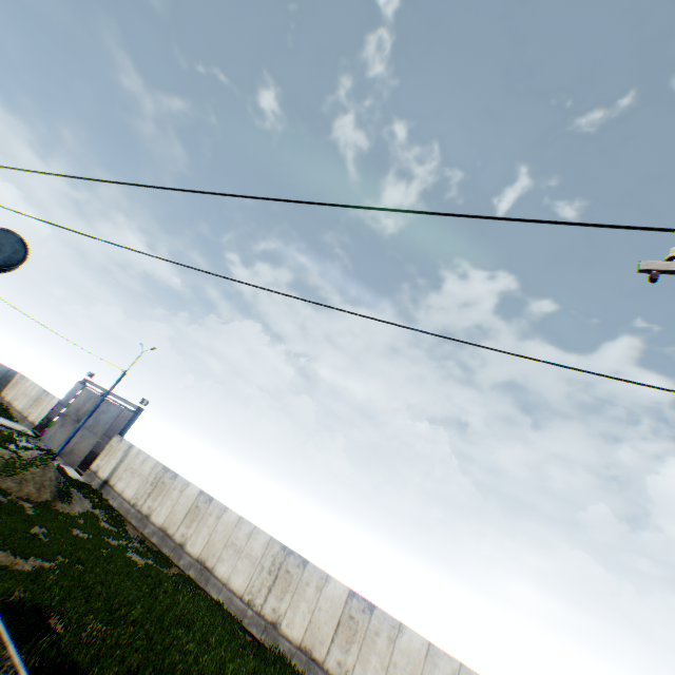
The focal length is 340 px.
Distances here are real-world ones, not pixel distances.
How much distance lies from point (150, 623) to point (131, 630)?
57cm

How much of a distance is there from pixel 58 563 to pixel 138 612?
383cm

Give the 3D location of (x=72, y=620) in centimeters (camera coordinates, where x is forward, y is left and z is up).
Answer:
(1009, 793, -847)

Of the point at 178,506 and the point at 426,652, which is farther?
the point at 178,506

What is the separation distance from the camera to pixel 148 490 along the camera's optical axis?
2252 centimetres

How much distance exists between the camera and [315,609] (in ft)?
50.0

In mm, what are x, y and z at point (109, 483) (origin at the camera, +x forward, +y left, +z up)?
(24141, 16333, -10448)

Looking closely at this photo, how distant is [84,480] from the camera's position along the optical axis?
25016mm

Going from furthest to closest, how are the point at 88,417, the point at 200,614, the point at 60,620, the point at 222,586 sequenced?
1. the point at 88,417
2. the point at 222,586
3. the point at 200,614
4. the point at 60,620

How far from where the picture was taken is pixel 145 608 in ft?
40.2

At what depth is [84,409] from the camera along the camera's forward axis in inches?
1209

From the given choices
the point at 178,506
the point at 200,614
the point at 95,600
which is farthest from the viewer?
the point at 178,506

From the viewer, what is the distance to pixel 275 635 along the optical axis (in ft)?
49.7

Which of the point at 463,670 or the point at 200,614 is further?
the point at 200,614

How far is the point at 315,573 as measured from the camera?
16094 mm

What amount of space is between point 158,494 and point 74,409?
16.1 m

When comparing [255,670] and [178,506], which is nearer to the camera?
[255,670]

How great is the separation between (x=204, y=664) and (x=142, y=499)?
47.0 feet

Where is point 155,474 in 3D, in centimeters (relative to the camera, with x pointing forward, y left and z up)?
(2314, 1247, -936)

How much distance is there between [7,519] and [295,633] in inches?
502

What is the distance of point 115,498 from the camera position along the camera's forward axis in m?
23.1

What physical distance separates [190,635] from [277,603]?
4.77 m

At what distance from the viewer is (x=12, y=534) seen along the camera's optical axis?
12445 mm
